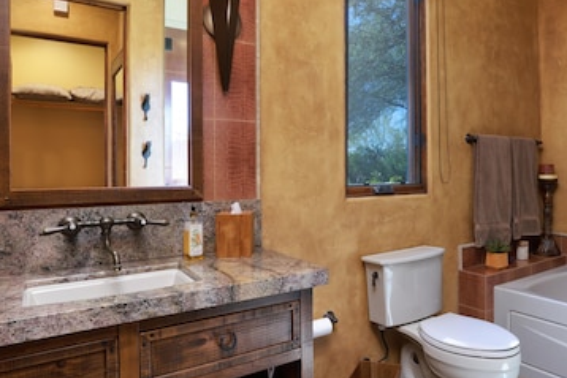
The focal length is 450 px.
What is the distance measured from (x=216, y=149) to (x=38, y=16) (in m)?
0.72

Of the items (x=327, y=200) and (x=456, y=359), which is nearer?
(x=456, y=359)

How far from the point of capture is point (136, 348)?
128 centimetres

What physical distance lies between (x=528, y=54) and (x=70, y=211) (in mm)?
3001

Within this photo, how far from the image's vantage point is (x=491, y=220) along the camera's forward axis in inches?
106

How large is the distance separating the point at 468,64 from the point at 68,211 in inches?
89.7

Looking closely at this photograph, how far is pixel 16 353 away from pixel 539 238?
10.2ft

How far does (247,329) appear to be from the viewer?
143 cm

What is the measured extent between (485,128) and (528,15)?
3.37ft

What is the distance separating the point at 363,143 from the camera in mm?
2374

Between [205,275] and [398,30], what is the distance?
5.89ft

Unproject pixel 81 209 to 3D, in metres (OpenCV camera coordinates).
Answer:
(-0.66, 0.06, 1.70)

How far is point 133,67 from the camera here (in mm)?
1776

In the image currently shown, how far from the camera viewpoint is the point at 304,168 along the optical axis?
6.96 feet

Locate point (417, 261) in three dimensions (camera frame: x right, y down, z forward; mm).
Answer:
(694, 373, 2246)

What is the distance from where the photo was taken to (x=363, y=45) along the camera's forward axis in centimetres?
236

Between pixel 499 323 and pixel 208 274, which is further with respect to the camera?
pixel 499 323

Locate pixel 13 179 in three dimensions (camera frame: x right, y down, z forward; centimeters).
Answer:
(-83, -4, 162)

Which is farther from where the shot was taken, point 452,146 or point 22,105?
point 452,146

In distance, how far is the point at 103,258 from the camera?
67.3 inches

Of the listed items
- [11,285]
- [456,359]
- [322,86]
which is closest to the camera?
[11,285]

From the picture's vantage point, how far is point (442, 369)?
1.89 metres

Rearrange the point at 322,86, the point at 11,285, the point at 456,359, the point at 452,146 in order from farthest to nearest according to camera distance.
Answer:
the point at 452,146 > the point at 322,86 > the point at 456,359 > the point at 11,285
